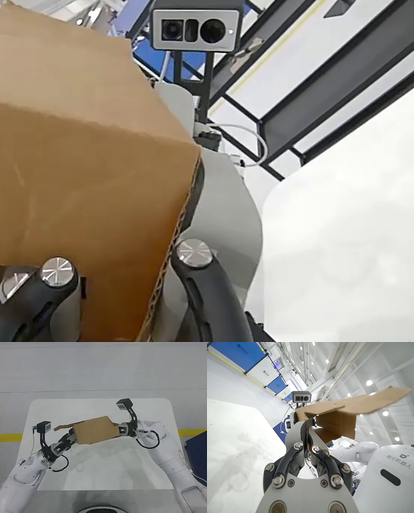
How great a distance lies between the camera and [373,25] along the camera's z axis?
1509 mm

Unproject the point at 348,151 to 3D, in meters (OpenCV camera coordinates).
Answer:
(0.202, -0.024, 0.602)

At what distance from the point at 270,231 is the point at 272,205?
0.057 meters

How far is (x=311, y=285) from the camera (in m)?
0.486

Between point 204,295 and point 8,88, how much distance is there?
8.4 centimetres

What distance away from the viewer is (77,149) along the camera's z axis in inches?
4.10

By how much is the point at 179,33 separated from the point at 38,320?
23.9cm

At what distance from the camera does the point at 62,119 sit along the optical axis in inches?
3.98

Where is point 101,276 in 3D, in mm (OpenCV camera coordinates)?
(-36, 36, 115)

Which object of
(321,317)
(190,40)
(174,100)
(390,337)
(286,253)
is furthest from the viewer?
(286,253)

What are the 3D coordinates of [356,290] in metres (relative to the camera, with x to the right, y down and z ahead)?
(0.157, 0.134, 0.438)

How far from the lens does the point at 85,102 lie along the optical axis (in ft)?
0.378

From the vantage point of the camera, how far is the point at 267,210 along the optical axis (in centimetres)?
66.6

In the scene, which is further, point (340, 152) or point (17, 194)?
point (340, 152)

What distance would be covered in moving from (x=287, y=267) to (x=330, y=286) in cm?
7.8

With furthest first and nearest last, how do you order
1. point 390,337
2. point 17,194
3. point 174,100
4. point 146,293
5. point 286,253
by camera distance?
1. point 286,253
2. point 390,337
3. point 174,100
4. point 146,293
5. point 17,194

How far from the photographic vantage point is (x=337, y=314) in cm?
43.4

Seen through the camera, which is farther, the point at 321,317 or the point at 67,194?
the point at 321,317

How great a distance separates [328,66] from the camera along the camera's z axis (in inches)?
62.68

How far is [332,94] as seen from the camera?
1.444 metres

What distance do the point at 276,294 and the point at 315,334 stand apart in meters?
0.087

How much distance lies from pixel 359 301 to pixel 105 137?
401 mm
